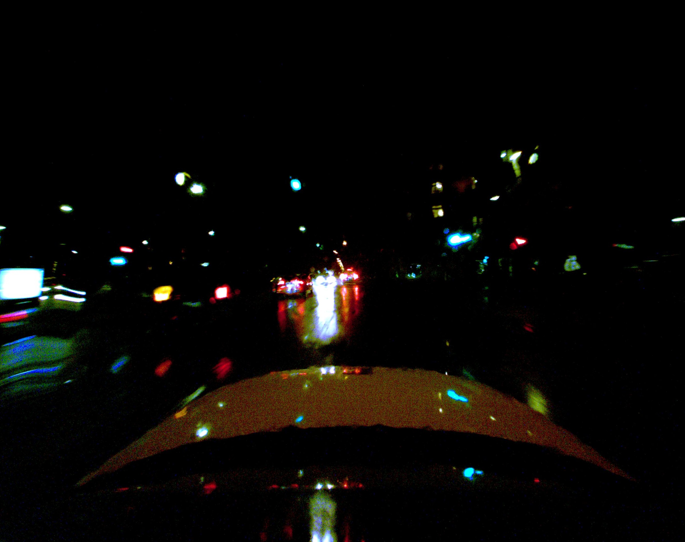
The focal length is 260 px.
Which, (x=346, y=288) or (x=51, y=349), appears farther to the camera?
(x=346, y=288)

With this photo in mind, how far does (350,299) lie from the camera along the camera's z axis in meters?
12.2

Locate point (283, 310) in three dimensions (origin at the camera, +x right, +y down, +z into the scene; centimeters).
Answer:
(-370, 243, 1641)

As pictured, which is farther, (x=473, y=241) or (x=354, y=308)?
(x=473, y=241)

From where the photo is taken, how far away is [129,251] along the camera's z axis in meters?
12.8

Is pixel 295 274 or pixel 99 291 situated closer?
pixel 99 291

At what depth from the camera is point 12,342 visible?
5044 millimetres

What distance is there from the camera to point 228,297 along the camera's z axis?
23.9 feet

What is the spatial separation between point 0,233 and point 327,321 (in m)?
16.7

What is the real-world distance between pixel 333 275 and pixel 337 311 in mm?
28196

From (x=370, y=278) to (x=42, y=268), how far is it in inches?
1695

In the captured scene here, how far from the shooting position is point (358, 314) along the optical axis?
844 centimetres

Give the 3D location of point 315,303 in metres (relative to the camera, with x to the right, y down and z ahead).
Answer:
(-1.08, 1.33, 10.65)

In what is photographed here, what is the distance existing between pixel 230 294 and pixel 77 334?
4.37 meters

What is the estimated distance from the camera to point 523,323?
6.28m

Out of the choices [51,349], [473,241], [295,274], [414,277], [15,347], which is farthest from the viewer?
[414,277]

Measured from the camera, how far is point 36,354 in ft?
17.9

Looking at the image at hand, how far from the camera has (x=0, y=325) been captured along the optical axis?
4861mm

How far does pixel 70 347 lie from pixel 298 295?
1104cm

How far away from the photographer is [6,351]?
4.91 m

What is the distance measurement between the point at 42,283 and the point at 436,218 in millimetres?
40051

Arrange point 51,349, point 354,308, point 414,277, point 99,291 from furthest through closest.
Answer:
point 414,277
point 99,291
point 354,308
point 51,349

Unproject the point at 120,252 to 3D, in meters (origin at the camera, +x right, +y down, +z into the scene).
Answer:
(-10.47, -0.87, 12.49)
